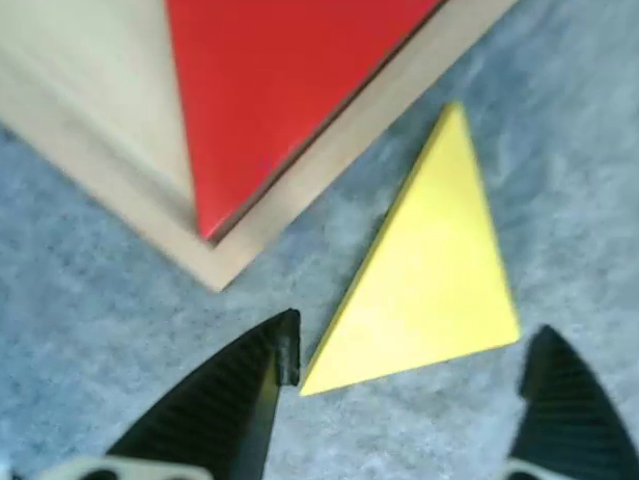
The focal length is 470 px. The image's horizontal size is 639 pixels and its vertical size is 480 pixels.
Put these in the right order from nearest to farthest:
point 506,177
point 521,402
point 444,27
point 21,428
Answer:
point 444,27 < point 506,177 < point 521,402 < point 21,428

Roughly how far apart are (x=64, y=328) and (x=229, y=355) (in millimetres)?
82

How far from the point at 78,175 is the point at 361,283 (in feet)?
0.258

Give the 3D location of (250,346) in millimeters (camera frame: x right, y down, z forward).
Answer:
(-15, 24, 105)

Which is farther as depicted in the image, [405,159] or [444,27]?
[405,159]

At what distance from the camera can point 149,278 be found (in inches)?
5.61

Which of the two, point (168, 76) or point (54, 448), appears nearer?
point (168, 76)

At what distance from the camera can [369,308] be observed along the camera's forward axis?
0.134m

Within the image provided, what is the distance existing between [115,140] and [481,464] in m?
0.157

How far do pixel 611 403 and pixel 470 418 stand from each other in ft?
0.244

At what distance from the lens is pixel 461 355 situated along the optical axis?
14.5 centimetres

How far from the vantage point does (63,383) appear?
0.540 ft

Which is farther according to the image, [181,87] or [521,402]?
[521,402]

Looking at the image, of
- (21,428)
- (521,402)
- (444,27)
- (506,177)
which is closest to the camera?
(444,27)

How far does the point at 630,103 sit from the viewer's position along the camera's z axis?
0.107 meters

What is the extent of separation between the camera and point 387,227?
0.124 meters

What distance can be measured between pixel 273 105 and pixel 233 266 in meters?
0.047

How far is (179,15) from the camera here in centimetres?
10.1

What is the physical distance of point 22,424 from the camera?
17.6 centimetres

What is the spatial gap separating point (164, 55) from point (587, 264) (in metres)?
0.122

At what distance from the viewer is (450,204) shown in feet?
0.386

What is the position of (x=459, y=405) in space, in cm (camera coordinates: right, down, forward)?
(4.6, 5.5, 15.4)

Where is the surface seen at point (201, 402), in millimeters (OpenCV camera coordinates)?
(-22, 31, 89)
